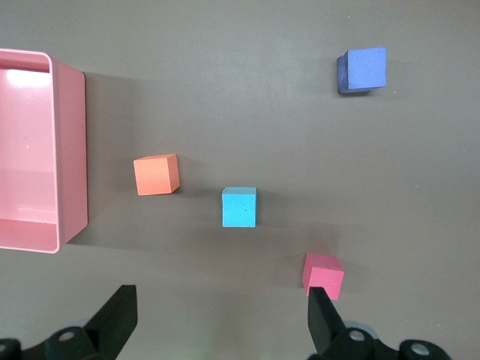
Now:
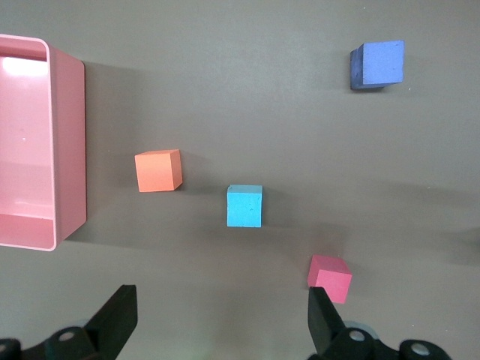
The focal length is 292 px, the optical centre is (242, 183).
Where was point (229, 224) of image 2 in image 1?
[224, 225]
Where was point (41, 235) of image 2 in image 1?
[44, 238]
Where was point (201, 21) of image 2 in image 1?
[195, 32]
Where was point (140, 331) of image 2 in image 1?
[141, 332]
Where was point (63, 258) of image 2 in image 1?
[65, 261]
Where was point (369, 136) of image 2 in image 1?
[357, 138]
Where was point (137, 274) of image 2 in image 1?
[137, 275]
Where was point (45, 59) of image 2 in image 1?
[47, 71]
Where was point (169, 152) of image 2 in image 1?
[166, 157]
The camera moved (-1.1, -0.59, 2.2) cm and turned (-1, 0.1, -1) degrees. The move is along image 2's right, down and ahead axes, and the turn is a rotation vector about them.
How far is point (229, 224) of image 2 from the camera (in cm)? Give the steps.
Same point in image 1: (224, 225)
Lens distortion: small
With the camera's turn undone = (224, 225) rotated by (1, -0.1, 1) degrees = (223, 219)
Disparity in x = 223 - 229 = -6 px, too small to triangulate
Depth ~ 48.9 cm
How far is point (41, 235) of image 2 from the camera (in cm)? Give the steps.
Same point in image 1: (44, 238)
Lens distortion: small
With the camera's turn undone = (44, 238) rotated by (1, -0.1, 1) degrees = (43, 229)
Disparity in y = 229 - 235 = -6 px, too small to triangulate
Depth ~ 50.7 cm
